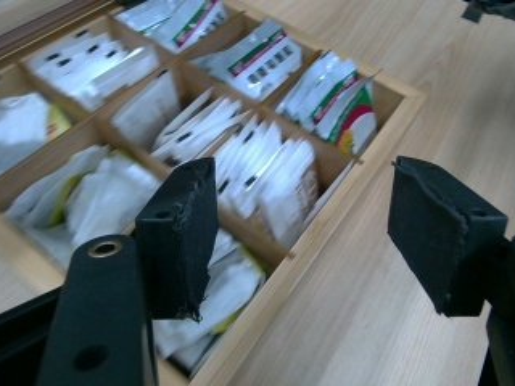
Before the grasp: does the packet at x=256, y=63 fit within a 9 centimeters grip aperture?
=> Yes.
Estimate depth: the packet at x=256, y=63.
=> Estimated at 23.6 centimeters.
